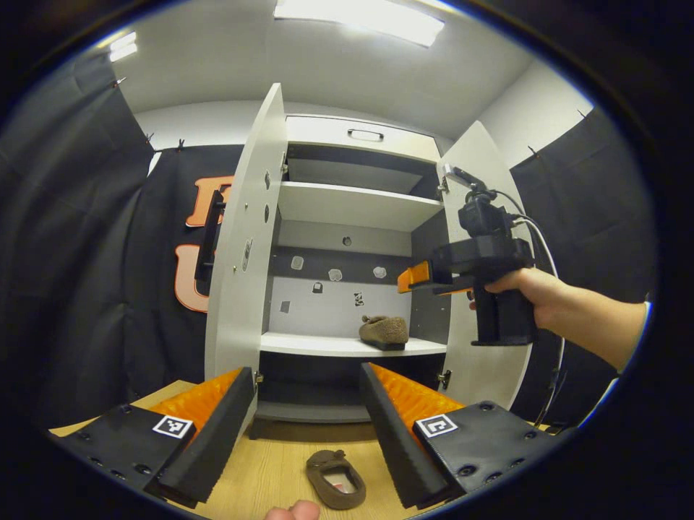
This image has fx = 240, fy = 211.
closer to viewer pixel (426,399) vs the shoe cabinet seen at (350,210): pixel (426,399)
